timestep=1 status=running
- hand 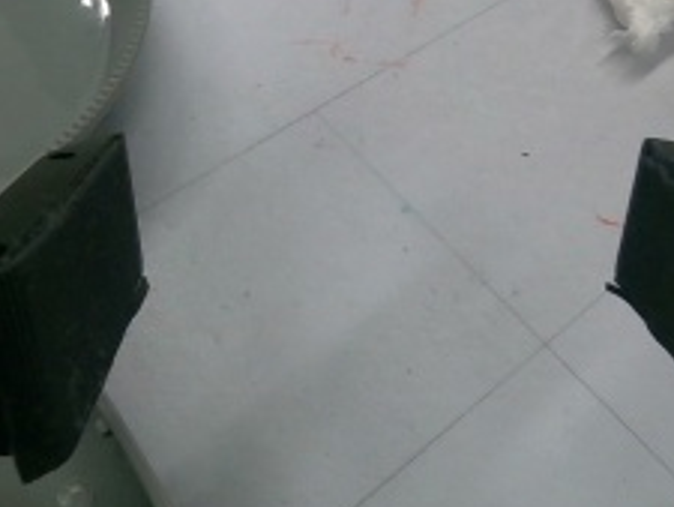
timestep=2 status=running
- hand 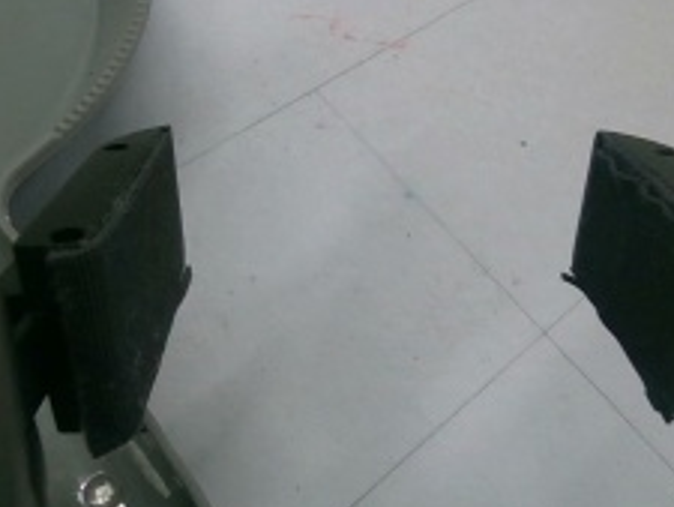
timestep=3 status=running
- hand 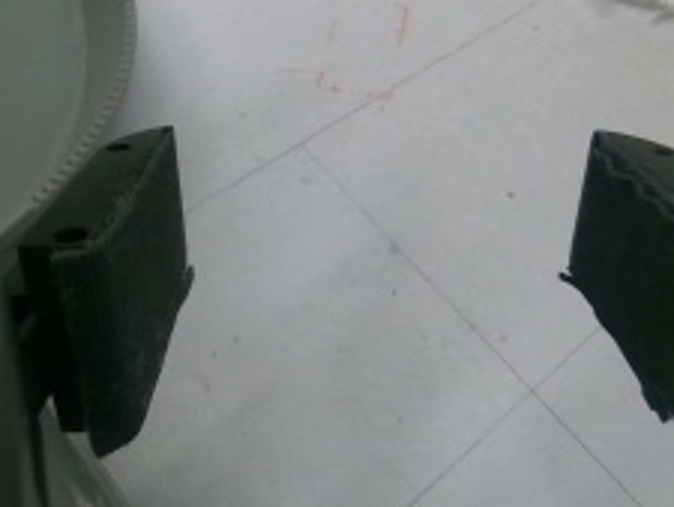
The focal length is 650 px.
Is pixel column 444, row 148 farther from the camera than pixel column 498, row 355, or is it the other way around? pixel column 444, row 148
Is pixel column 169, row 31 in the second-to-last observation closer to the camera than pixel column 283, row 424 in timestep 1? no
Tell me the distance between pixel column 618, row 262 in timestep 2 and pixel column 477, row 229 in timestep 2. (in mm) 76
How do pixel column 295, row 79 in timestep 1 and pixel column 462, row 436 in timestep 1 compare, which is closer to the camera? pixel column 462, row 436 in timestep 1
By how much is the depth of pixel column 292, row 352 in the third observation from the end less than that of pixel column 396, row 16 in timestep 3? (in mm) 60
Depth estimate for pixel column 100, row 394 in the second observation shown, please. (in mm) 82
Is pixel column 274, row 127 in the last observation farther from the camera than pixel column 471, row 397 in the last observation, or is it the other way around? pixel column 274, row 127 in the last observation
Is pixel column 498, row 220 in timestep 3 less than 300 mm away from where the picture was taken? yes
